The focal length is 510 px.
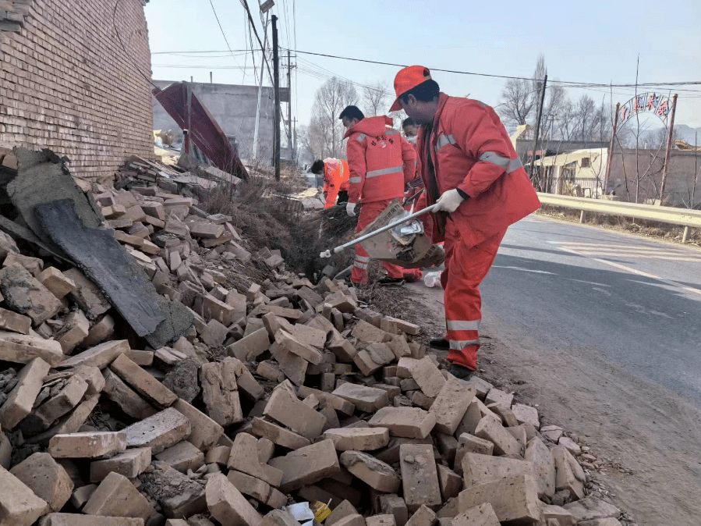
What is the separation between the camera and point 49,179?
3.60 metres

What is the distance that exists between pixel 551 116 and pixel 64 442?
44.7 m

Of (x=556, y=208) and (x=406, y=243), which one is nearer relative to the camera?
(x=406, y=243)

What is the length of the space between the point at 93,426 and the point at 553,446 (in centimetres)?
234

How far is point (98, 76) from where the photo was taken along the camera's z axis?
775cm

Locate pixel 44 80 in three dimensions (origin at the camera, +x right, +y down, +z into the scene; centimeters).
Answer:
(-354, -211, 588)

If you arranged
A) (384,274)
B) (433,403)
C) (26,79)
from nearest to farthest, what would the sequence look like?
(433,403) < (26,79) < (384,274)

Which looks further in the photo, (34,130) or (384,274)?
(384,274)

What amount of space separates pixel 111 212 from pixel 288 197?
15.2 ft

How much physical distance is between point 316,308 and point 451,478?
227 centimetres

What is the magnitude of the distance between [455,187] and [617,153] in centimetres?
2270

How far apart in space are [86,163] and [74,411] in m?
5.97

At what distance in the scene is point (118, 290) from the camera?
3257mm

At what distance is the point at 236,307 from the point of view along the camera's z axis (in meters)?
4.18

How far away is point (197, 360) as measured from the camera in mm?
3028

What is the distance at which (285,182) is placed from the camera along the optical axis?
16080 millimetres

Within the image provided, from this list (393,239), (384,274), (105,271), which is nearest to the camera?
(105,271)

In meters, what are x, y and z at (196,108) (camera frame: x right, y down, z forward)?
(-3.44, -3.47, 11.39)

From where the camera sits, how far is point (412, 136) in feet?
25.6

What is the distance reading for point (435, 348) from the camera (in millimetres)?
4269

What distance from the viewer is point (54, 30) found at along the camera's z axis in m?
6.12

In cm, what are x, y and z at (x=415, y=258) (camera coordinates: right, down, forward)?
(50, -3, 395)

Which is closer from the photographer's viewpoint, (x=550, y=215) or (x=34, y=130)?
(x=34, y=130)
